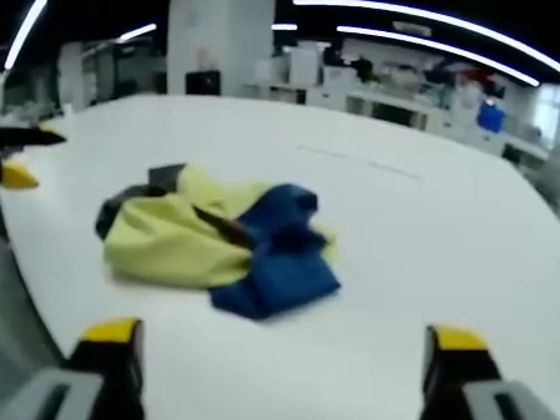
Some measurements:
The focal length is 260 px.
Q1. Checking: how far is the spot at pixel (x=190, y=51) from my camera right now in meters? Digits only.
A1. 2.56

Q2. Work out how far the spot at pixel (x=301, y=84) is from the camera's viewpoint. Give it in meters. Digits only.
A2. 2.41

Q3. How far off is the spot at pixel (x=65, y=185) from whoever took this picture in meters? Digits only.
A3. 0.38

Q4. The spot at pixel (x=176, y=380) or the spot at pixel (x=171, y=85), which one's closer?
A4. spot at pixel (x=176, y=380)

Q5. Is it the case that the spot at pixel (x=201, y=91) lies farther from the camera than the spot at pixel (x=337, y=186)?
A5. Yes

Q6. Can you estimate how far the spot at pixel (x=301, y=84) is from the spot at pixel (x=201, y=91) in meters? Digits only.
A6. 1.07

